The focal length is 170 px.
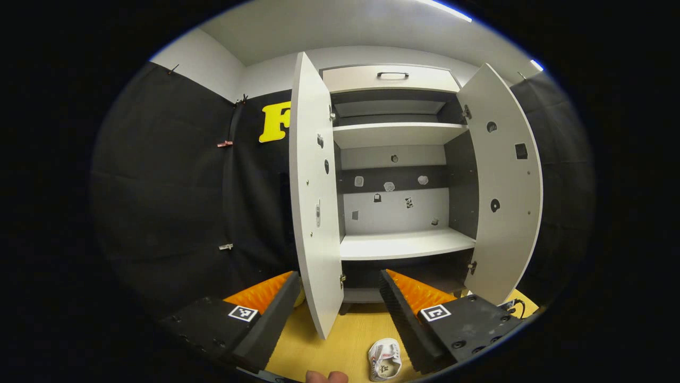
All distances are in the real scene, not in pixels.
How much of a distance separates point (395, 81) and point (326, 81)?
0.249m

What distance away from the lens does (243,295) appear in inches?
3.47

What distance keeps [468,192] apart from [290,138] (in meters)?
0.599

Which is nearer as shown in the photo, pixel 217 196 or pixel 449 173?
pixel 449 173

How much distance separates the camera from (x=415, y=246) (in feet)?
1.634

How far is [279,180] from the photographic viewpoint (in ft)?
3.107

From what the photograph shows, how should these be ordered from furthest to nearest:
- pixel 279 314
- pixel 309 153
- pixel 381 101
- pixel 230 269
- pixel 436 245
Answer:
1. pixel 230 269
2. pixel 381 101
3. pixel 436 245
4. pixel 309 153
5. pixel 279 314

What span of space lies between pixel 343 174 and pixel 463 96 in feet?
2.073

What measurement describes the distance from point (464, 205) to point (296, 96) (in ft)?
2.171

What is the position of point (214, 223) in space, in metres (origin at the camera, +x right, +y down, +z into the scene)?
(-0.715, 0.192, 0.769)

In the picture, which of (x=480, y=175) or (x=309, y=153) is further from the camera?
(x=480, y=175)

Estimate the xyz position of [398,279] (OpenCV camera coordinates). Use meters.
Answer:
(0.050, 0.082, 0.120)

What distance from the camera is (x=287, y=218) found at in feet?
3.125

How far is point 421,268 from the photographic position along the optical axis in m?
0.629

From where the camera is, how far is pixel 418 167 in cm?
70.3

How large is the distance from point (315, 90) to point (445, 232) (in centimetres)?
72.6

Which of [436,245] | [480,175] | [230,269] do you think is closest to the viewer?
[480,175]

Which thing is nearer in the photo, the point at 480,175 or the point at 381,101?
the point at 480,175

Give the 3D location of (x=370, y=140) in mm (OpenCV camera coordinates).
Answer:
(119, -239, 633)

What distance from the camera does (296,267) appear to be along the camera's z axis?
3.084 feet

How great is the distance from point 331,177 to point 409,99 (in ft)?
1.584

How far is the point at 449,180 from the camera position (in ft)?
2.142

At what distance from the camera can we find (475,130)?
37.0 cm
